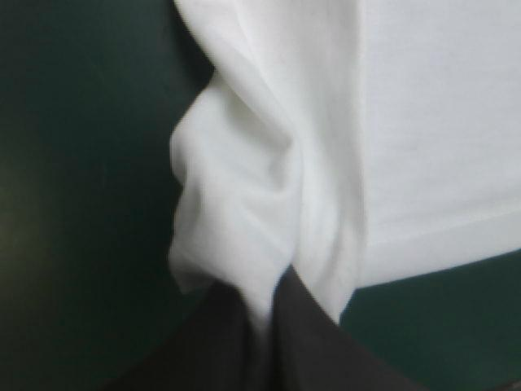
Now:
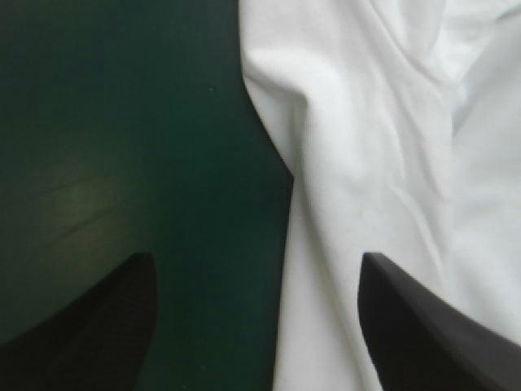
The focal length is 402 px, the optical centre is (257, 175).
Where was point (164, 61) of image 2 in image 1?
out of view
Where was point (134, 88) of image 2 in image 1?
out of view
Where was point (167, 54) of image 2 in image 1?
out of view
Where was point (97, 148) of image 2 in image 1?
out of view
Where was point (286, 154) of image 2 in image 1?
out of view
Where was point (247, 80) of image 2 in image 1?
out of view
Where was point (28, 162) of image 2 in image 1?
out of view
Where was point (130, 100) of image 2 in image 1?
out of view
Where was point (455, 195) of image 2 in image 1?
out of view
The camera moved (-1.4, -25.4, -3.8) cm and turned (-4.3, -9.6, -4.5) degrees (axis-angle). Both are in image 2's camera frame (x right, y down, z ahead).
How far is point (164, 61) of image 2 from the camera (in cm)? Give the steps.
Match in image 1: out of view, so can't triangulate
Estimated depth ≈ 17.9 cm
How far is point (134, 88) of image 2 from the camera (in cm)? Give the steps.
Match in image 1: out of view, so can't triangulate
Estimated depth ≈ 18.1 cm
